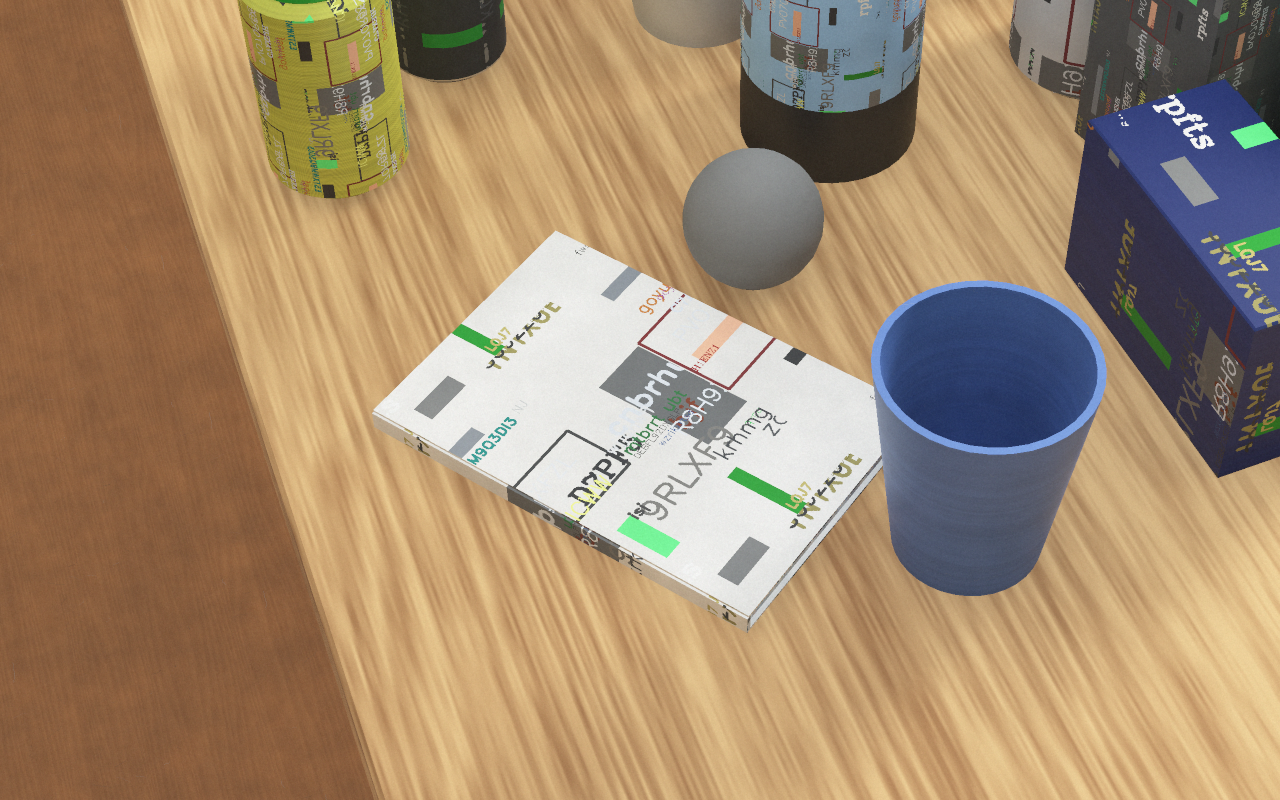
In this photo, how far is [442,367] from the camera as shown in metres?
0.92

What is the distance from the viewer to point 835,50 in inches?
37.17

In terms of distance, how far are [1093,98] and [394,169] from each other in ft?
0.97

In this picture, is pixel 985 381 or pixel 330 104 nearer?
pixel 985 381

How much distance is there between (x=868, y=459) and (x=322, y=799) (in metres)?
1.07

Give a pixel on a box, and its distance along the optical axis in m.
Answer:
[1189,262], 0.857 m

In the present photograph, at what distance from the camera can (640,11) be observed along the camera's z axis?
1059 millimetres

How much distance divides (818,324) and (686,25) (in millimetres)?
177

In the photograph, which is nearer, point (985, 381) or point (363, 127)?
point (985, 381)

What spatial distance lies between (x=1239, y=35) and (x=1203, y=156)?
0.06 meters

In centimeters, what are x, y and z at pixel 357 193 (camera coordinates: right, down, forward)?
(-11.9, -8.7, 99.2)

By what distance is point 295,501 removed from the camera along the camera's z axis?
89.2cm

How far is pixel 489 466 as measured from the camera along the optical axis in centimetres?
88.9

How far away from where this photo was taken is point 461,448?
2.938 feet

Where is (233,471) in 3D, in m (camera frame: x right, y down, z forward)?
(-0.360, 0.063, 2.089)

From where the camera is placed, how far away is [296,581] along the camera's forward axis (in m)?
2.01

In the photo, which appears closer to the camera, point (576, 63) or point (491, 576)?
point (491, 576)

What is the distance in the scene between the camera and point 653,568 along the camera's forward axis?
0.86 meters

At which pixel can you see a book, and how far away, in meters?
(645, 426), 0.900 meters
